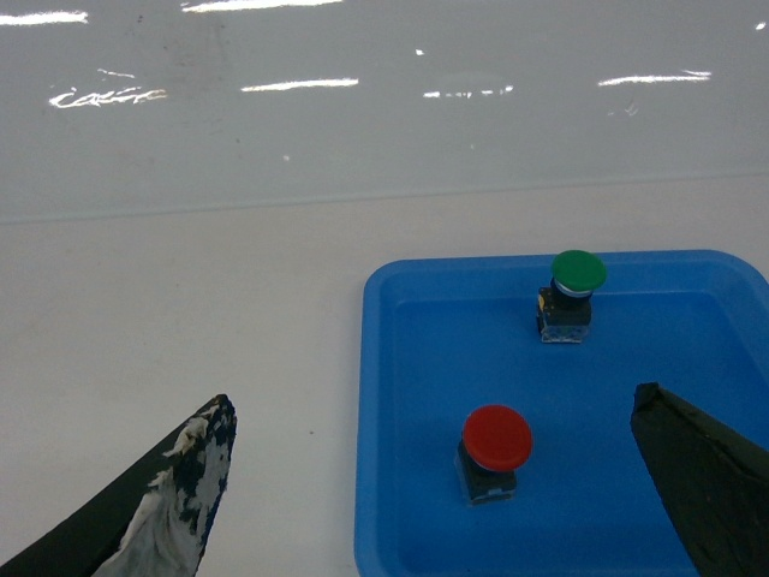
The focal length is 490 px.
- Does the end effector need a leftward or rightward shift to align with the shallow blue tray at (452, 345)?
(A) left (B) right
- B
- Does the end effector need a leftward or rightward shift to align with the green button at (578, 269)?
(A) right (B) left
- A
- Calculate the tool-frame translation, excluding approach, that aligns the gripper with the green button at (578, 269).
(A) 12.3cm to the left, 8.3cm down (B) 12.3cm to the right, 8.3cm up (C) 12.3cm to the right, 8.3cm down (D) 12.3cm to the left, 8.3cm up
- C
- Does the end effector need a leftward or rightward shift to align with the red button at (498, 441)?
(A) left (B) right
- B
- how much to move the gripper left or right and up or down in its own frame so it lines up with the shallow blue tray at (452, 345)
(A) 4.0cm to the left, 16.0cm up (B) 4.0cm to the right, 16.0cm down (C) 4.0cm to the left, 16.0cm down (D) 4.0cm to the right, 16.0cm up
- B
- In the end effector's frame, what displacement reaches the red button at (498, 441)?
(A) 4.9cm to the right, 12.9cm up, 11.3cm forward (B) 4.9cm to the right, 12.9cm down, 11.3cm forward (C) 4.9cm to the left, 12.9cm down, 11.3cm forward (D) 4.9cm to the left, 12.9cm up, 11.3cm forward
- B
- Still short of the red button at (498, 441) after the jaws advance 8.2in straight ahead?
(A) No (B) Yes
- A
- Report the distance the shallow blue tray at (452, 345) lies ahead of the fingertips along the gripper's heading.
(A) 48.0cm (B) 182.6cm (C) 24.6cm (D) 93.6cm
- C
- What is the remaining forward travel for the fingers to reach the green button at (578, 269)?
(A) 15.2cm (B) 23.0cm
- B
